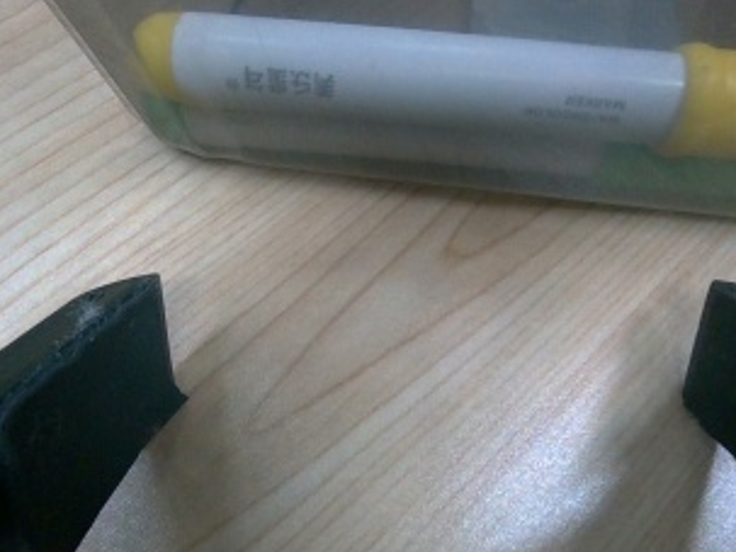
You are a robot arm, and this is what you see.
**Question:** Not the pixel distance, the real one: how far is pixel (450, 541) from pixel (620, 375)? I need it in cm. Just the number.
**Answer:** 4

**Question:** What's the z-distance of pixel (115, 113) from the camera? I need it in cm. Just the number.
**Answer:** 13

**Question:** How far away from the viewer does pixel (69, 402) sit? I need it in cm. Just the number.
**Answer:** 6

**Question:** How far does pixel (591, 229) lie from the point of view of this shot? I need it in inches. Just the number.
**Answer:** 4

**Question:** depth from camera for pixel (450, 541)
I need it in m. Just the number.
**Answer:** 0.09

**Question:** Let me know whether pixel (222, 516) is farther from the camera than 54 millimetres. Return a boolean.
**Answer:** True

